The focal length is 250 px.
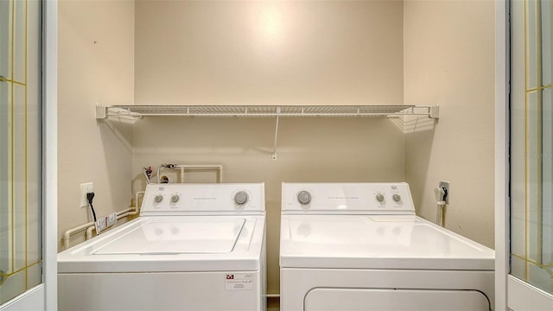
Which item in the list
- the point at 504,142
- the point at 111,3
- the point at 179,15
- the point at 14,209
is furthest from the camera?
the point at 179,15

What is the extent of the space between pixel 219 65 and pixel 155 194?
103 cm

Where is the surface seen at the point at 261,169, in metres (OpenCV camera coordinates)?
(-0.12, 0.11, 1.89)

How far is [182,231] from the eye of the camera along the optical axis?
1.18 metres

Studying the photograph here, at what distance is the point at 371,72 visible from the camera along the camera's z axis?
6.15 ft

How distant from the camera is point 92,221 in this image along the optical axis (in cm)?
142

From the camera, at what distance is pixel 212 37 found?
185cm

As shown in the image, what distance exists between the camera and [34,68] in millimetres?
640

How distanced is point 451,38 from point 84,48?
2.02 meters

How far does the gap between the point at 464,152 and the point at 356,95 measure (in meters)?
0.83

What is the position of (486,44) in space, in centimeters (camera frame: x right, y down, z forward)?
(96, -51, 113)

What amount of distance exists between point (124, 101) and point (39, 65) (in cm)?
118

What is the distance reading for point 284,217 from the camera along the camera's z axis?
143cm

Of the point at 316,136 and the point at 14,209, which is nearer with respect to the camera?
the point at 14,209

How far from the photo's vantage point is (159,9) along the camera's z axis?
6.04ft

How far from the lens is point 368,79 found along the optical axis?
187 cm

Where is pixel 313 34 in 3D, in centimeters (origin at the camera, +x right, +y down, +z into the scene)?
(28, -93, 187)

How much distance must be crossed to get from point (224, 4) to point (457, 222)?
6.89ft

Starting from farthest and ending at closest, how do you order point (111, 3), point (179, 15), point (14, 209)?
point (179, 15) > point (111, 3) > point (14, 209)

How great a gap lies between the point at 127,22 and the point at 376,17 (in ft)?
6.00

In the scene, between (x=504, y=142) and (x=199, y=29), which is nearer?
(x=504, y=142)

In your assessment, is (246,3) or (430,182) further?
(246,3)

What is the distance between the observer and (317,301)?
2.83 ft
